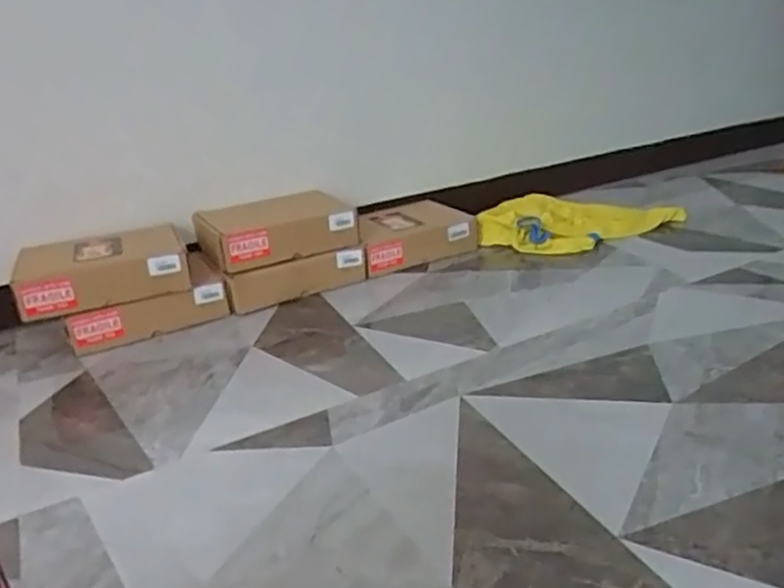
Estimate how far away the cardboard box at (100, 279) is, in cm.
112.0
